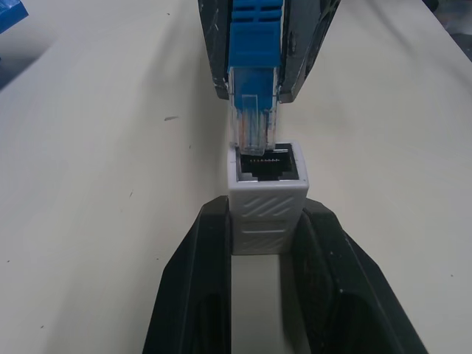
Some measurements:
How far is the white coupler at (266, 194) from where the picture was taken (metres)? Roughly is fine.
0.07m

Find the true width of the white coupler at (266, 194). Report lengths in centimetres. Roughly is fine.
2cm

